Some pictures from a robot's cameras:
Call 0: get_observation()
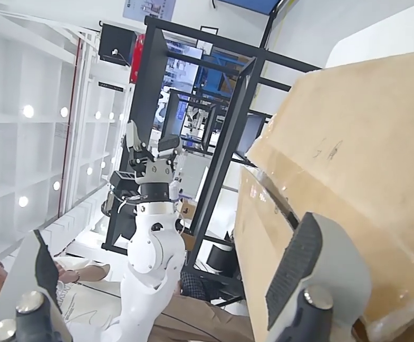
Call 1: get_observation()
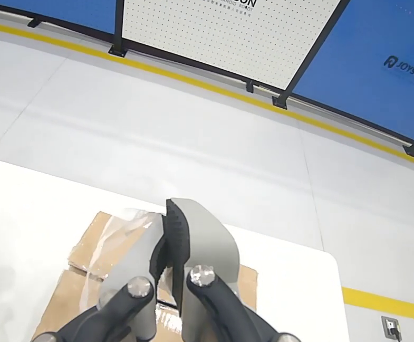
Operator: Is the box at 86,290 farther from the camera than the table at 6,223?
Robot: No.
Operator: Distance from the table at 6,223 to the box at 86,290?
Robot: Roughly 0.34 m.
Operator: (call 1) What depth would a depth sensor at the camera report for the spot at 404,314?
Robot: 1.43 m from the camera.
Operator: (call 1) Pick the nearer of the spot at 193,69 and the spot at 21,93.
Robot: The spot at 21,93 is the nearer one.
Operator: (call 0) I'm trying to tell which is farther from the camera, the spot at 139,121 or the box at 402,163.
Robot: I'd go with the spot at 139,121.
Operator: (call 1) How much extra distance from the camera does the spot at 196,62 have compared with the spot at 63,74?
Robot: 0.48 m farther.
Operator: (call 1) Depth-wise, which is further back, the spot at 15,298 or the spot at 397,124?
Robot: The spot at 397,124 lies farther out.
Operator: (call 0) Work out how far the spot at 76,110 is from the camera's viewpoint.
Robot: Close to 5.58 m.
